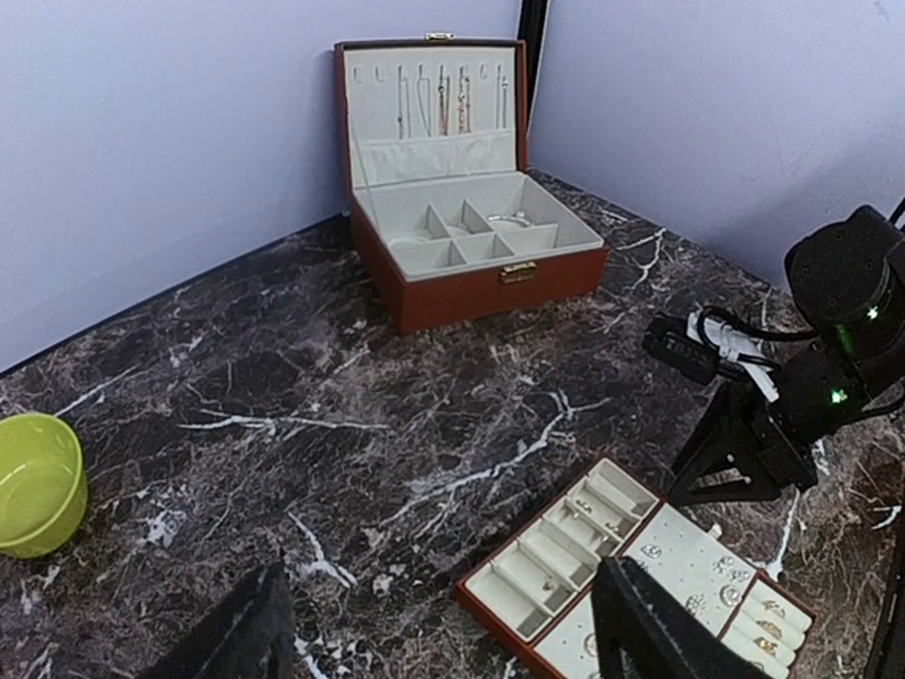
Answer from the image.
1. How should I move, left or right, to get my gripper in line with the lime-green bowl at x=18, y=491?
Left!
2. What forward distance along the approach axis separates the fingertips from the lime-green bowl? In m, please.
I'd say 0.162 m.
